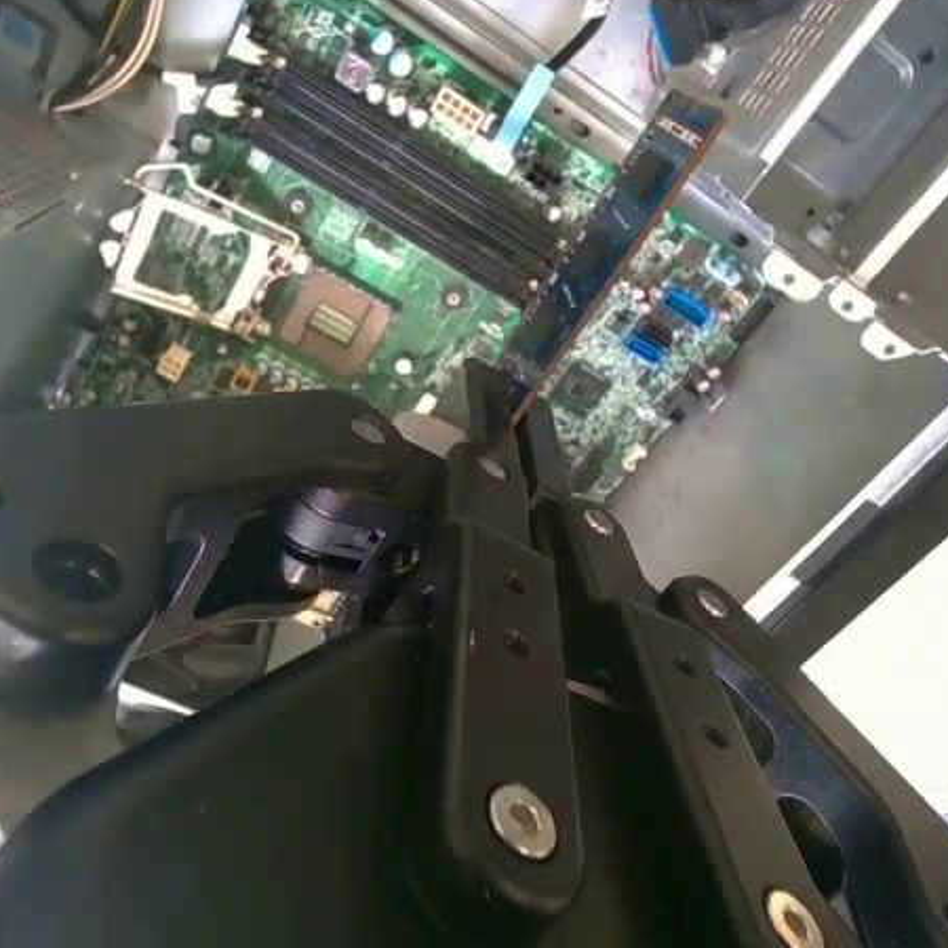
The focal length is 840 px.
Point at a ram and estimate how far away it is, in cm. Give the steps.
Pixel: (618, 232)
Endpoints: (523, 376), (700, 102)
Apparent size = sqrt((700 - 523)^2 + (376 - 102)^2) = 326 px
True size ≈ 5.4 cm
Depth = focal length * true size / apparent size = 840 * 5.4 / 326 = 13.9 cm
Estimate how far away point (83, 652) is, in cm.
6.5
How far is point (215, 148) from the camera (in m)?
0.33
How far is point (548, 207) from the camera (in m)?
0.34
